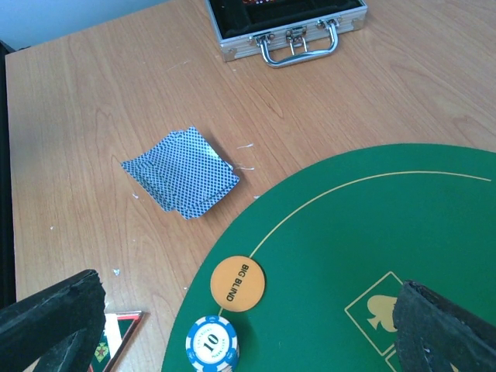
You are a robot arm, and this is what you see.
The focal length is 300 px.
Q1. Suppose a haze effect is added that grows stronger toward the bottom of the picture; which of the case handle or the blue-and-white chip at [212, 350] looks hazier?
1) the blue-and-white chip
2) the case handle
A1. 1)

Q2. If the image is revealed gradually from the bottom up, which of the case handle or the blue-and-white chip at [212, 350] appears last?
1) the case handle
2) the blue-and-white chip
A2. 1)

